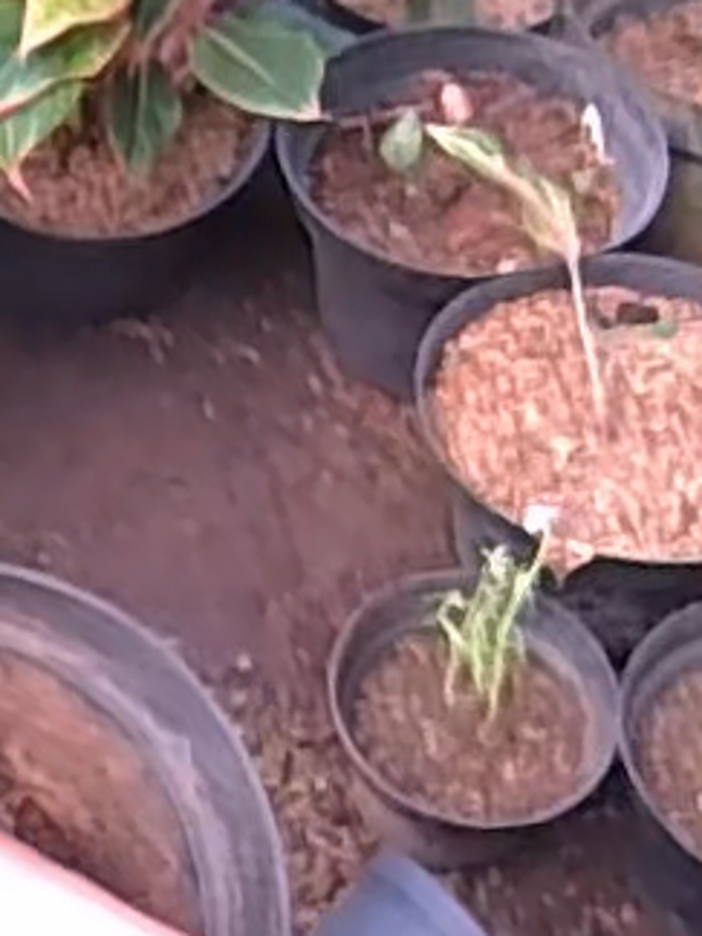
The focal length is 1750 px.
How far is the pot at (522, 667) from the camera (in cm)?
94.1
